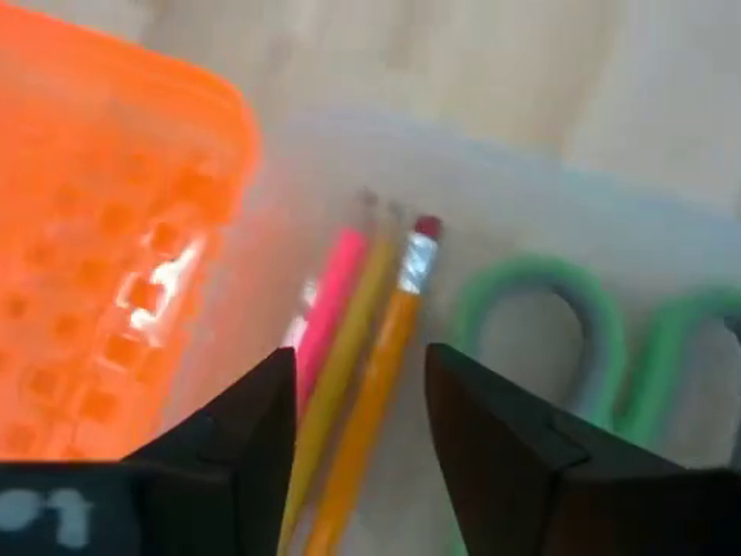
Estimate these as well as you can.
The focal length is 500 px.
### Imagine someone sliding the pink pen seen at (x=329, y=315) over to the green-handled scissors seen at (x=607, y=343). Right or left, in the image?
right

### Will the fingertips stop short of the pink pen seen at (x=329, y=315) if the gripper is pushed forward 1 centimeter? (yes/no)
yes

